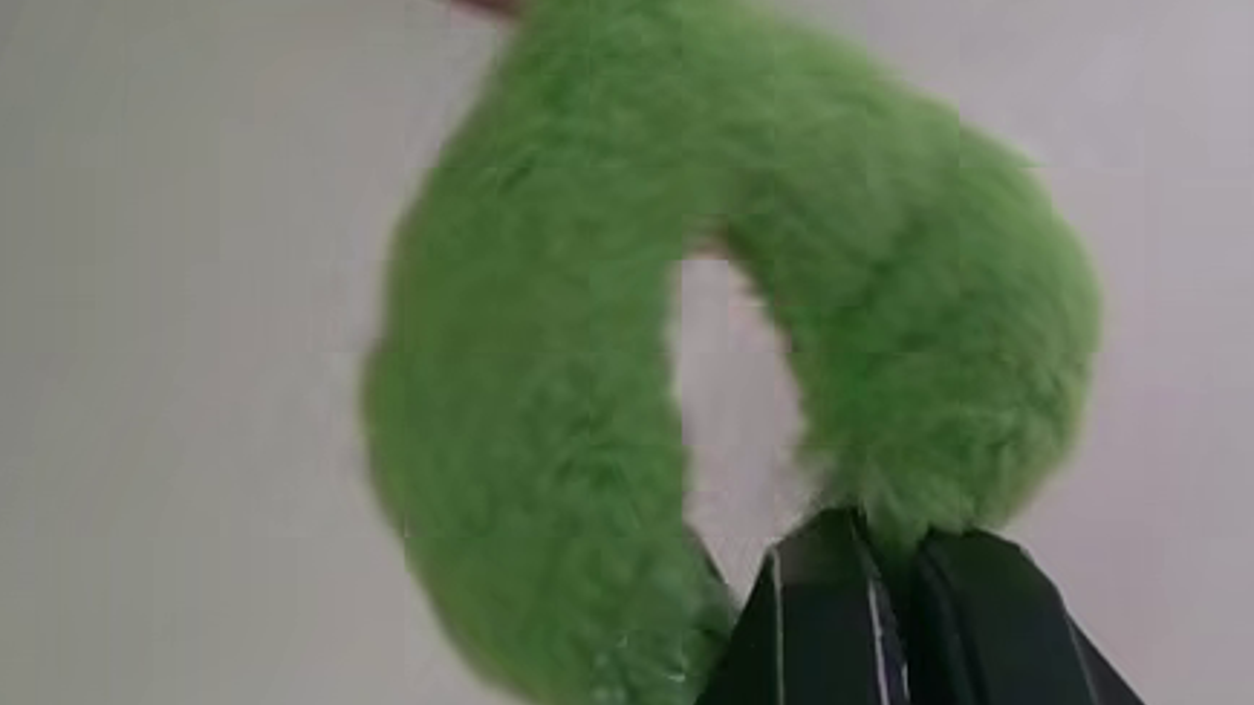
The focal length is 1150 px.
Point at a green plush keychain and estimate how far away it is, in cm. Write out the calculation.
Location: (654, 117)
Endpoints: (386, 320), (1090, 355)
Span in the image = sqrt((1090 - 386)**2 + (355 - 320)**2) = 705 px
Real span ~ 6.1 cm
Depth = focal length * real span / span in the image = 1150 * 6.1 / 705 = 10.0 cm
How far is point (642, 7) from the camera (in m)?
0.101
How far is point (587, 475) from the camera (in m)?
0.093
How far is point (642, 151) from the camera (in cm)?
9.6
